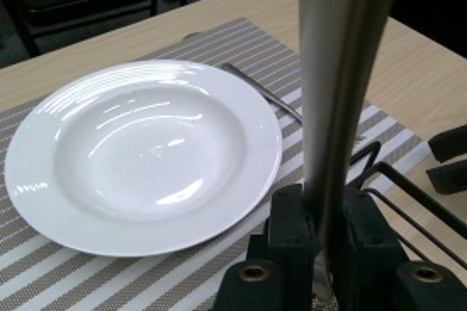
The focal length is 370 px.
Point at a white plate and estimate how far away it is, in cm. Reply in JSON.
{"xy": [145, 152], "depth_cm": 32.3}
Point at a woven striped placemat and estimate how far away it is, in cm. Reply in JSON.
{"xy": [28, 296], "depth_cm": 25.0}
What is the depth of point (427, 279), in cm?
7.0
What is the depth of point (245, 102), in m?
0.336
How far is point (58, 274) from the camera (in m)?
0.261
